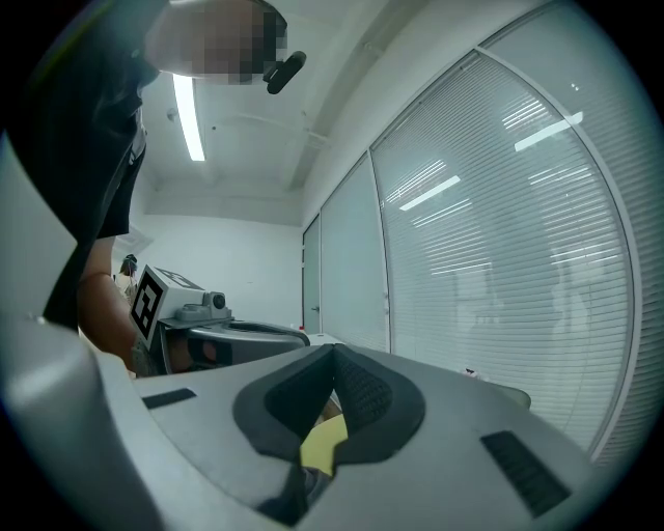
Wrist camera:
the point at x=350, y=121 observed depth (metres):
1.40
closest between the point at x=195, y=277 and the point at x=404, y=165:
point at x=404, y=165
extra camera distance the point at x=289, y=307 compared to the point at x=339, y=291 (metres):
1.12
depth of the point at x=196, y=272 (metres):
2.12
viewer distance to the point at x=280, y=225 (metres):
2.76
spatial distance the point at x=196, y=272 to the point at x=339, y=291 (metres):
2.42
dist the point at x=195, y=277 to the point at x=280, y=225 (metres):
1.73
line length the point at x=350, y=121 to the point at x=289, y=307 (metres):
2.78
